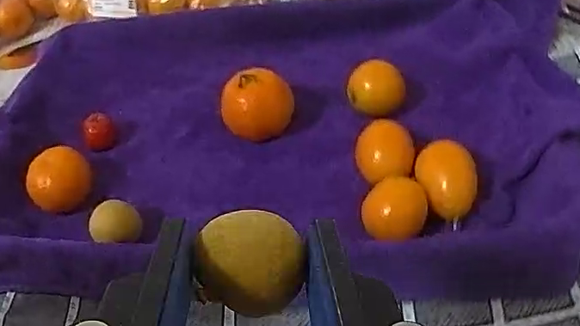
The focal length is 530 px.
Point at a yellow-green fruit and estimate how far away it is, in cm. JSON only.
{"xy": [250, 261], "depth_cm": 11.0}
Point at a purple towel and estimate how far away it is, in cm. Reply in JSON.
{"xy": [481, 48], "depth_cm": 30.9}
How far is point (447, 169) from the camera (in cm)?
24.6
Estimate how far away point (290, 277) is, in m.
0.110
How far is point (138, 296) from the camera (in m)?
0.086
